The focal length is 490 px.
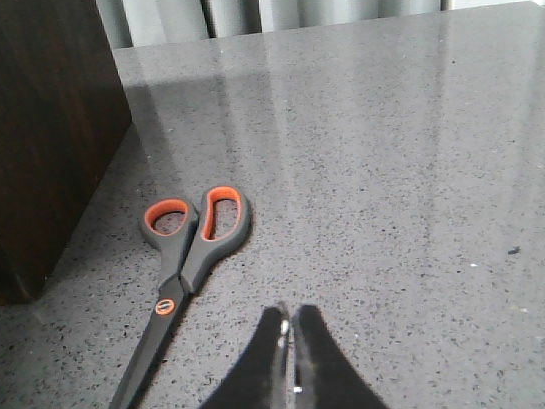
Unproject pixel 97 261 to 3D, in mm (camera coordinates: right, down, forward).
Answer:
(-116, 38, 333)

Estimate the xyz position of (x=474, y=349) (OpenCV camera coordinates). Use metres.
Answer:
(0.099, 0.071, 0.238)

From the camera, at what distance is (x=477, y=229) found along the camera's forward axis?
310mm

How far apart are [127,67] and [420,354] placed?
1.814 ft

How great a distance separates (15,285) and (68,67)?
169mm

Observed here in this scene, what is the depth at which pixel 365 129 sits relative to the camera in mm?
439

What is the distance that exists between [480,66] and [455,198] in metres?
0.248

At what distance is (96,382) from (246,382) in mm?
202

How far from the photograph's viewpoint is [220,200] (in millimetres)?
375

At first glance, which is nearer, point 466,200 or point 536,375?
point 536,375

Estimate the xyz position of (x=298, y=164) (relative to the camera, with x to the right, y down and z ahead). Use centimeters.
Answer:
(2.2, -3.3, 40.4)

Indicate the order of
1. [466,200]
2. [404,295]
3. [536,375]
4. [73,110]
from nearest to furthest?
[536,375] → [404,295] → [466,200] → [73,110]

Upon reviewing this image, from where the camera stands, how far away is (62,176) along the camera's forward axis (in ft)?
1.155

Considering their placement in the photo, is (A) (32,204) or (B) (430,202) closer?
(A) (32,204)

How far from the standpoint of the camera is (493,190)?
34.0 centimetres

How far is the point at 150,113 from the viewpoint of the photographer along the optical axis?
52.4 centimetres

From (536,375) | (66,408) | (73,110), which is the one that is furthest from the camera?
(73,110)

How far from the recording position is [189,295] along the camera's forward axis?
0.294m

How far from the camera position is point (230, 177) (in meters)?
0.401

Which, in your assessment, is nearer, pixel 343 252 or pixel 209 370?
pixel 209 370

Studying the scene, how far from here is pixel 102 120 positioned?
0.431 m

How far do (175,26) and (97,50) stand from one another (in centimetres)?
29.2

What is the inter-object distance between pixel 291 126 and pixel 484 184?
187 mm
